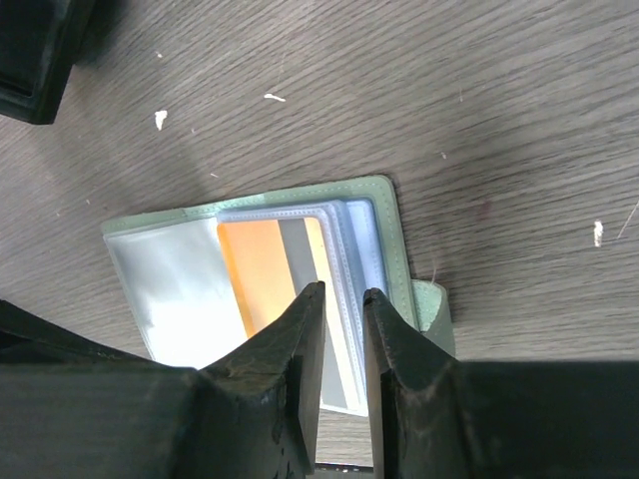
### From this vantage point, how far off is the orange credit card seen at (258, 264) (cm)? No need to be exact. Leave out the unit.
18

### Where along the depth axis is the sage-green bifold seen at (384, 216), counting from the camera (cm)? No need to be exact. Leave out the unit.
16

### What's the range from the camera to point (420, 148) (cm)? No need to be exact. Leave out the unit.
15

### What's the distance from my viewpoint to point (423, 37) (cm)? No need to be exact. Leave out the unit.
14

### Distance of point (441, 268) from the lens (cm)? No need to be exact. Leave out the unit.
16

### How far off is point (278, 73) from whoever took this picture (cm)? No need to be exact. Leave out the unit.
17

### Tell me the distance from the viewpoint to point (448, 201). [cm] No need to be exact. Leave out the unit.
15

